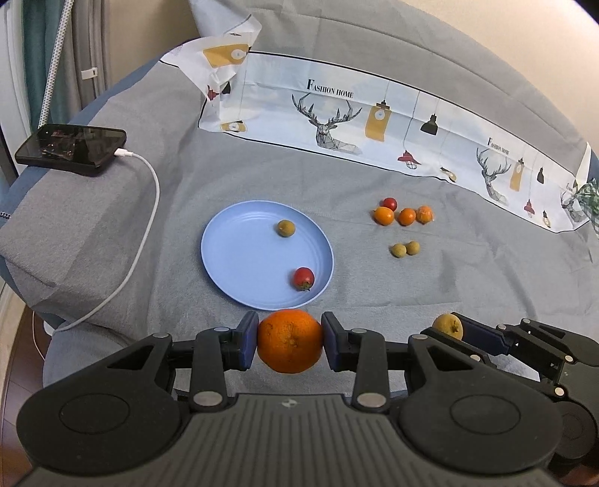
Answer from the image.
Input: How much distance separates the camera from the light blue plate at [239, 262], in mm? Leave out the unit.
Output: 389
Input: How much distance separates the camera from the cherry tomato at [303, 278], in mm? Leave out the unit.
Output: 377
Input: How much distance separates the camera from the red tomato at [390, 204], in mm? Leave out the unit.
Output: 537
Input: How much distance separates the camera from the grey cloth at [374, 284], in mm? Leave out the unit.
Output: 427
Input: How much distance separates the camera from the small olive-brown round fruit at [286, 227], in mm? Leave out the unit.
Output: 428
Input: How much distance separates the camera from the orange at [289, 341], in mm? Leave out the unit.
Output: 127
